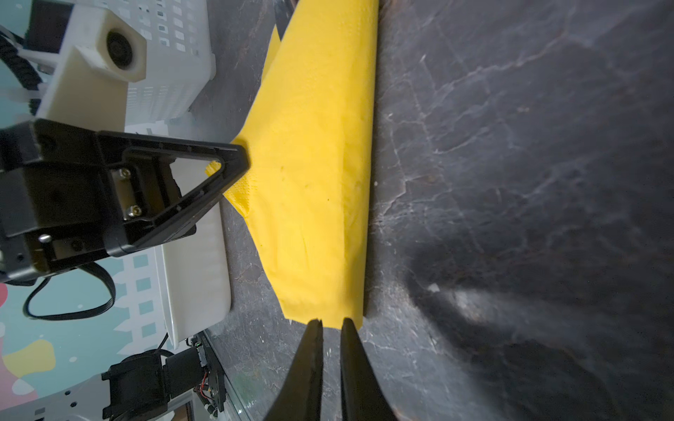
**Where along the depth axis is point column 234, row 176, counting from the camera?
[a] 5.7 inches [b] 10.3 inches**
a

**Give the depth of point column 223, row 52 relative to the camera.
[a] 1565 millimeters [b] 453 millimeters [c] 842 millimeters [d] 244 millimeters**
d

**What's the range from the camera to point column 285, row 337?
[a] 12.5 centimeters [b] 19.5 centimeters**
b

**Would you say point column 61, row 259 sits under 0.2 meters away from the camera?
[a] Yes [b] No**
a

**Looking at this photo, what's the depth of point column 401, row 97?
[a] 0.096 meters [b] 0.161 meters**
a

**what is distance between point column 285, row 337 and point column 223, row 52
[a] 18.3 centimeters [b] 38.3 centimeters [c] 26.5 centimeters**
c

